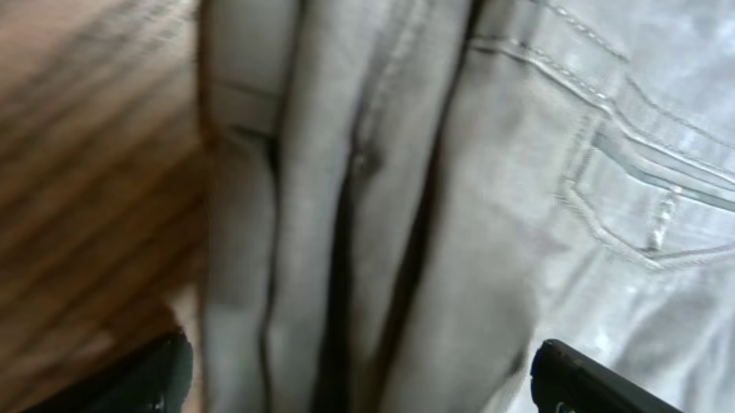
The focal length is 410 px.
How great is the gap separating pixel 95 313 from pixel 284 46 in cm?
7.2

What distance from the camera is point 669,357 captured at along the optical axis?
0.678ft

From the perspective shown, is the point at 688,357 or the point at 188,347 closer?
the point at 188,347

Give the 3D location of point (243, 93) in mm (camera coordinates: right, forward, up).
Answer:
(-28, 91, 25)

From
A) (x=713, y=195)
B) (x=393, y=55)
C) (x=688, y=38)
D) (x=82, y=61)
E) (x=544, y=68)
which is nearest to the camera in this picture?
(x=82, y=61)

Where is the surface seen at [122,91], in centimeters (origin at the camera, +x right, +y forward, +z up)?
(-4.9, 8.1, 2.3)

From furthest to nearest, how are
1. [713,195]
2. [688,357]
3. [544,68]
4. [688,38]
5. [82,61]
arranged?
[688,357]
[713,195]
[688,38]
[544,68]
[82,61]

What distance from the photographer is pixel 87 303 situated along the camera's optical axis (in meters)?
0.09

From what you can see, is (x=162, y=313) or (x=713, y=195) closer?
(x=162, y=313)

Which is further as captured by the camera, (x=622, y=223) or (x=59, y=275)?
(x=622, y=223)

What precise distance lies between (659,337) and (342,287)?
7.09 inches

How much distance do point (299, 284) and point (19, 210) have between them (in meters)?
0.06

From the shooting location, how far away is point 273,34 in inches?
3.57

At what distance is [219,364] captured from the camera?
102 mm

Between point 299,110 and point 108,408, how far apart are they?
0.225 ft

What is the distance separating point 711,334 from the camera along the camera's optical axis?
22.0 centimetres

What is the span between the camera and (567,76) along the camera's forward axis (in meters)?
0.13

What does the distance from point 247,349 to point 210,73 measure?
0.07 meters

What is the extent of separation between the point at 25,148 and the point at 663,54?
19.9 cm

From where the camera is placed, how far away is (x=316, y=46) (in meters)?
0.09

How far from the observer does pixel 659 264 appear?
185mm

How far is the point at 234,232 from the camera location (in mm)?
96

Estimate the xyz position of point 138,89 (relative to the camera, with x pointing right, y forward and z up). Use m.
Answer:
(-0.047, 0.082, 0.024)
